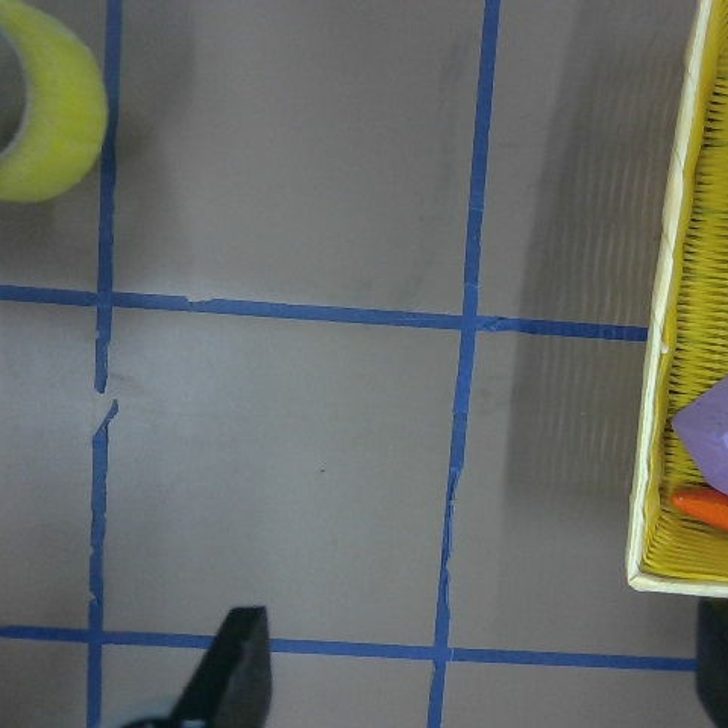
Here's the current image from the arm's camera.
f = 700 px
Give me the in-plane correction for aiming the gripper at the tape located at column 53, row 147. A rough figure will do. Tell me briefly.
The offset is 0.22 metres left and 0.15 metres up.
how far do I still have to push forward to be even with the tape located at column 53, row 147
A rough figure will do. Tell me briefly.
0.24 metres from the fingertips.
